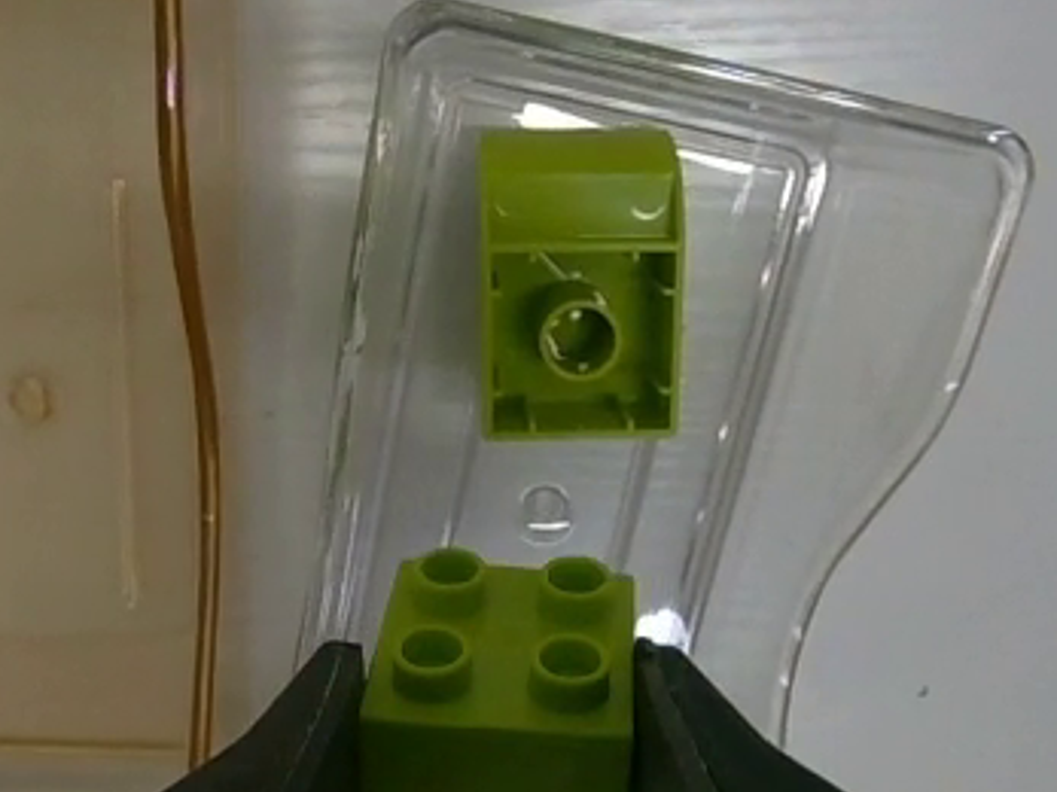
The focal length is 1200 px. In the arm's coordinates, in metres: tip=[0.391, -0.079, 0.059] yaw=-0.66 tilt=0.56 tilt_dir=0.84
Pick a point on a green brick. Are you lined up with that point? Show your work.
Green brick: pixel (501, 683)
Where the gripper would land: (499, 673)
Error right in the picture ≈ 0.000 m
Error up in the picture ≈ 0.001 m
Picture right, in the arm's axes = (cos(yaw), sin(yaw)) = (cos(-0.66), sin(-0.66)) = (0.790, -0.613)
Picture up, in the arm's axes = (-sin(yaw), cos(yaw)) = (0.613, 0.790)
Move = error right × picture right + error up × picture up = 0.000 × (0.790, -0.613) + 0.001 × (0.613, 0.790) = (0.001, 0.001) m
Target = tip + move = (0.391, -0.079) + (0.001, 0.001) = (0.392, -0.078) m
Length of the move = √(0.001² + 0.001²) = 0.001 m
Lined up (within 0.02 m)? 0.001 < 0.02, so yes
